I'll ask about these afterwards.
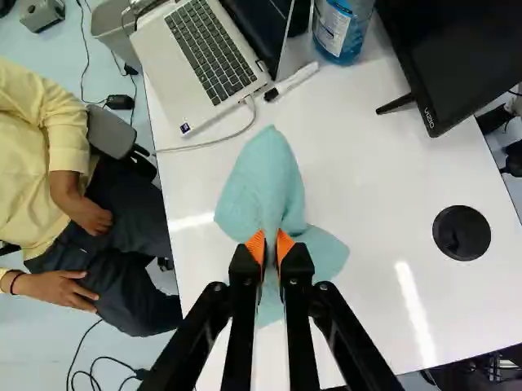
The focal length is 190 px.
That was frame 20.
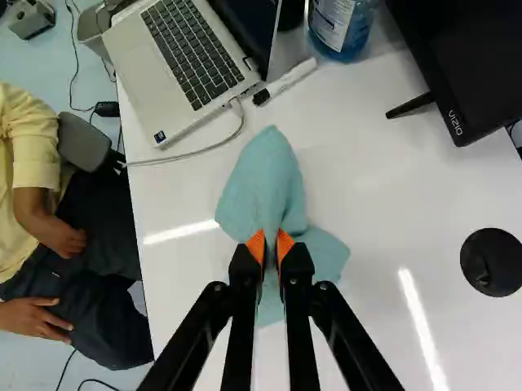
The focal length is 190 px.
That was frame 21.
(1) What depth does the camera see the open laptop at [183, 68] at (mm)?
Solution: 343 millimetres
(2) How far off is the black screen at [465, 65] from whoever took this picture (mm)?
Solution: 200 millimetres
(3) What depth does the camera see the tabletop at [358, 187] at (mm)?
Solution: 283 millimetres
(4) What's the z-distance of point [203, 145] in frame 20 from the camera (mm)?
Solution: 388 millimetres
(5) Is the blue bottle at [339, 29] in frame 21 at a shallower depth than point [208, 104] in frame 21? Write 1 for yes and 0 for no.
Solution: 1
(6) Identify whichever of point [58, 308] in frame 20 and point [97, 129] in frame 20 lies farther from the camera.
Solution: Point [58, 308] in frame 20
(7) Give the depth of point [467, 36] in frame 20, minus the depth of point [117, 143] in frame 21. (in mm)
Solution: -1104 millimetres
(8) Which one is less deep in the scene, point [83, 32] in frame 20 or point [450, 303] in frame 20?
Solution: Point [450, 303] in frame 20
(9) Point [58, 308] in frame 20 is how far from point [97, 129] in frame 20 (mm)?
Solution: 1516 millimetres
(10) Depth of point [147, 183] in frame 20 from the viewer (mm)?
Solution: 632 millimetres
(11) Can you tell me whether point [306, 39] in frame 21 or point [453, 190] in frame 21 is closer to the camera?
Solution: Point [453, 190] in frame 21
